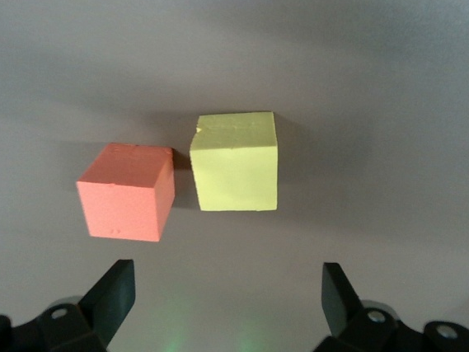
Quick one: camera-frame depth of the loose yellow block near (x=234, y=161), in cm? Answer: Its depth is about 23 centimeters.
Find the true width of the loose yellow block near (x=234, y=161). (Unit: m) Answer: I'd put it at 0.06 meters.
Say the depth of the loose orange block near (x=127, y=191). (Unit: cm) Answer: The depth is 25 centimeters.
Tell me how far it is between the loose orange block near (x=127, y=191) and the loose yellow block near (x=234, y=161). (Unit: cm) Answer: Straight line: 9 centimeters.
